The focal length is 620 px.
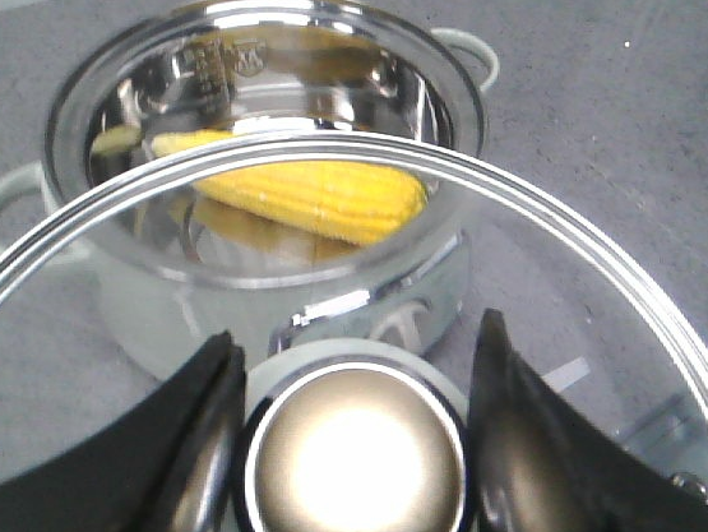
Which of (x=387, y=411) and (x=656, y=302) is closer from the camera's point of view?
(x=387, y=411)

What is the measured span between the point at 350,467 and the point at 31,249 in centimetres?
10.8

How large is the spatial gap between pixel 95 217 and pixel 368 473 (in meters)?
0.11

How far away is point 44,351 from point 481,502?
36.9 cm

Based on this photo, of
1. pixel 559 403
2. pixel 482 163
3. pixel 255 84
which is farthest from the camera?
pixel 255 84

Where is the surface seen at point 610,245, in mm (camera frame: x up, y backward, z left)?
(6, -185, -76)

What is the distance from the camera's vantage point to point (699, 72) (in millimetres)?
590

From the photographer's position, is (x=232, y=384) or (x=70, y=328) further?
(x=70, y=328)

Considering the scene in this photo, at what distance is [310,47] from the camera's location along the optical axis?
1.409ft

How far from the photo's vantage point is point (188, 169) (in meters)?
0.18

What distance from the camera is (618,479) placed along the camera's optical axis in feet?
0.25

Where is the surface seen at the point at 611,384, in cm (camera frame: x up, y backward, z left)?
(-7.4, -38.9, -16.0)

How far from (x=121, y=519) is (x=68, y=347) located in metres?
0.38

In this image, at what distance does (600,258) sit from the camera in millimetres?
187

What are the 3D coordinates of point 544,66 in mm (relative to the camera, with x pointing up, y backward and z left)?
(192, -595, -183)

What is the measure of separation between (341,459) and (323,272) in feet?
0.57

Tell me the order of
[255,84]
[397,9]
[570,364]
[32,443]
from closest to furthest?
1. [32,443]
2. [570,364]
3. [255,84]
4. [397,9]

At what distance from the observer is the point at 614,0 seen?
0.67m

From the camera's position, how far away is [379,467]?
0.11 m

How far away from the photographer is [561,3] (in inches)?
26.24

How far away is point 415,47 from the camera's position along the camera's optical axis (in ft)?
1.27

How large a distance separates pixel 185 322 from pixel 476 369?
0.21 m

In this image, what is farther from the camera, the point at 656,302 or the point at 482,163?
the point at 482,163
